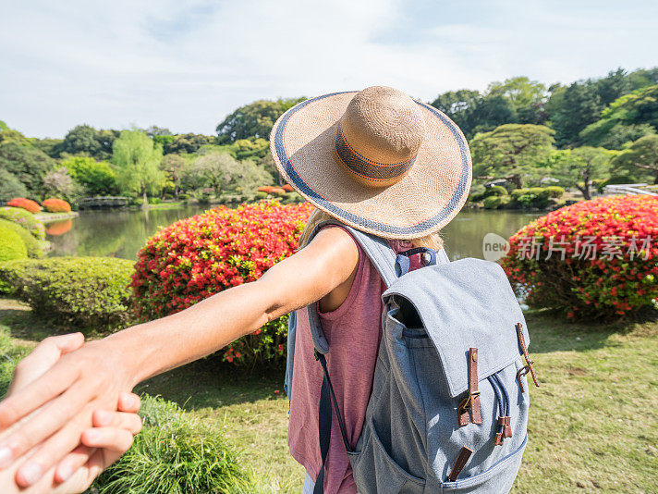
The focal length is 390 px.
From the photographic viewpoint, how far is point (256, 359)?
3.99 metres

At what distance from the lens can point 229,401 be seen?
361 cm

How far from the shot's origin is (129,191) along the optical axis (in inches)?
1573

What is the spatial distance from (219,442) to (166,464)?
329mm

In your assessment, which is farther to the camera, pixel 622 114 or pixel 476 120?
pixel 476 120

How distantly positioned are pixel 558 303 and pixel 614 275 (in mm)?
1108

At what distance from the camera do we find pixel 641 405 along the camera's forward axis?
3.10 meters

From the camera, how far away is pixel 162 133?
62468mm

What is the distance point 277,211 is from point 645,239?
12.8 ft

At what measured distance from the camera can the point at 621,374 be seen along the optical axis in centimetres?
361

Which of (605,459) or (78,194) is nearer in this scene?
(605,459)

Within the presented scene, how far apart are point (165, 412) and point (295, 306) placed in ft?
7.77

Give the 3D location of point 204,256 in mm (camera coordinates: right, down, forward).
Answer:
(-1153, 90, 3605)

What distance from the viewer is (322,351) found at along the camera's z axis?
3.31ft

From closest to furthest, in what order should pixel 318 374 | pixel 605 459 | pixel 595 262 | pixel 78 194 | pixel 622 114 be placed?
pixel 318 374 → pixel 605 459 → pixel 595 262 → pixel 622 114 → pixel 78 194

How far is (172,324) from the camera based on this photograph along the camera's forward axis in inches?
23.8

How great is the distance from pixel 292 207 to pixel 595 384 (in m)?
3.47

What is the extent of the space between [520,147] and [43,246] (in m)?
27.7

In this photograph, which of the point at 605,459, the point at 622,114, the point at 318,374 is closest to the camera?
the point at 318,374

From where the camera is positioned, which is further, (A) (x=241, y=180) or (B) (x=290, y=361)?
(A) (x=241, y=180)

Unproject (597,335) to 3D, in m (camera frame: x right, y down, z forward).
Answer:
(3.10, 1.02, 4.63)

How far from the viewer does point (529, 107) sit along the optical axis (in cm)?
4124

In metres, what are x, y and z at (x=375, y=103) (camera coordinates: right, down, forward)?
(0.12, -0.37, 1.03)
